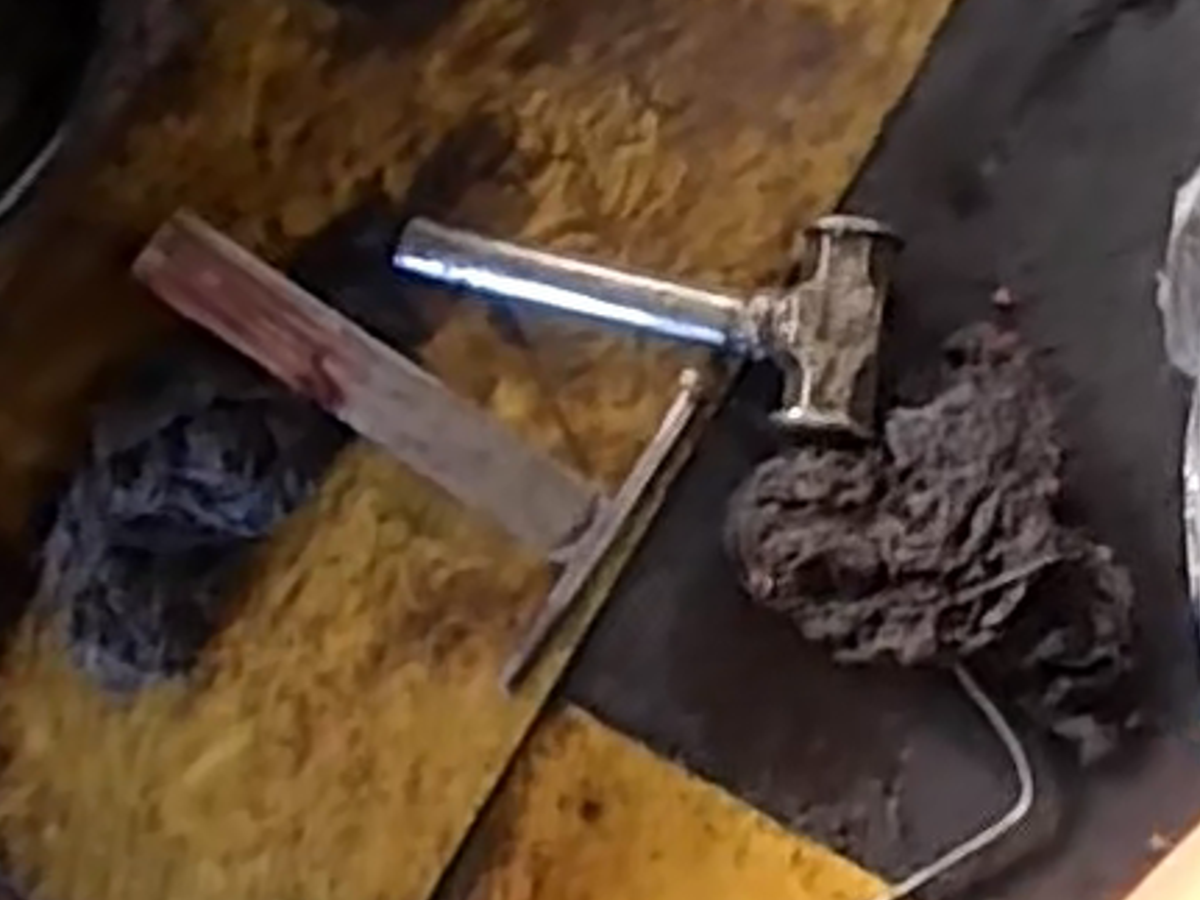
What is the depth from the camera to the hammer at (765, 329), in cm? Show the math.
Edges: (389, 263), (890, 263)
Actual size parallel to the image plane: about 21.2 cm
Apparent size = 890 - 389 = 501 px
Focal length: about 1790 px
Depth = focal length * actual size / apparent size = 1790 * 21.2 / 501 = 75.7 cm
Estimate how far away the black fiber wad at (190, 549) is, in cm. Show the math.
Edges: (287, 392), (90, 676)
Actual size parallel to the image plane: about 14.2 cm
Apparent size = sqrt((287 - 90)^2 + (676 - 392)^2) = 346 px
Depth = focal length * actual size / apparent size = 1790 * 14.2 / 346 = 73.5 cm
